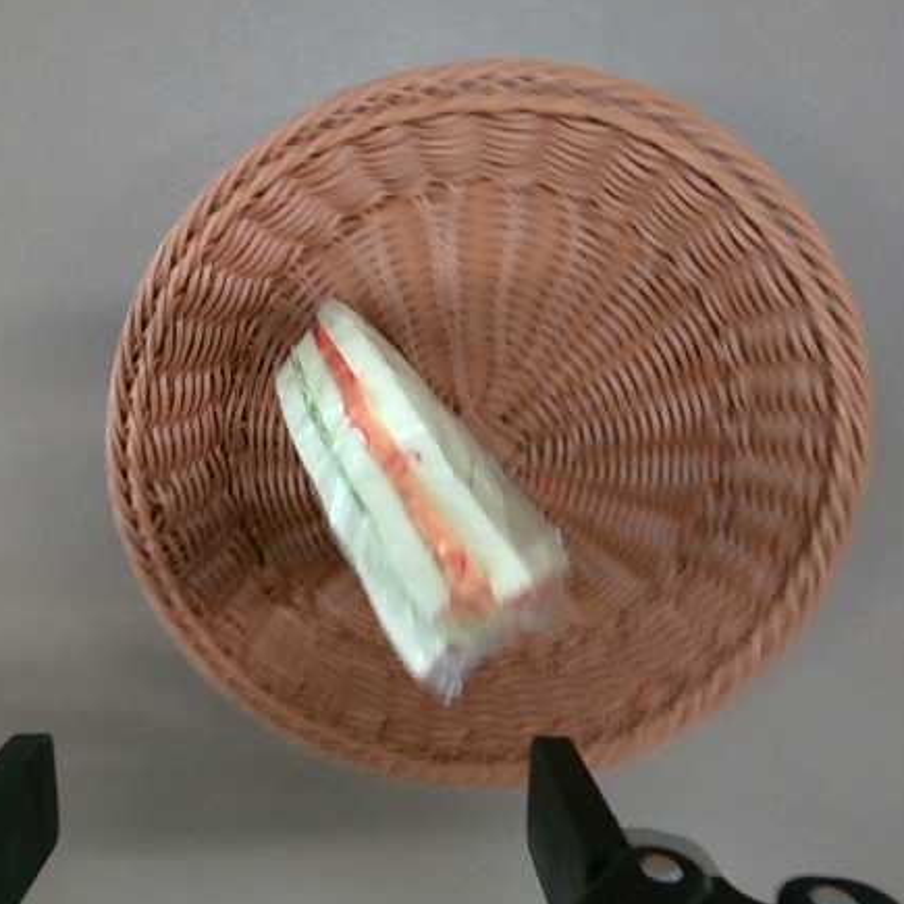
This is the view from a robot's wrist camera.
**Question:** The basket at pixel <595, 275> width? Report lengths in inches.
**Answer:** about 11.2 inches

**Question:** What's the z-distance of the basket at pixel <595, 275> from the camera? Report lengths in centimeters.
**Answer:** about 32.4 centimeters

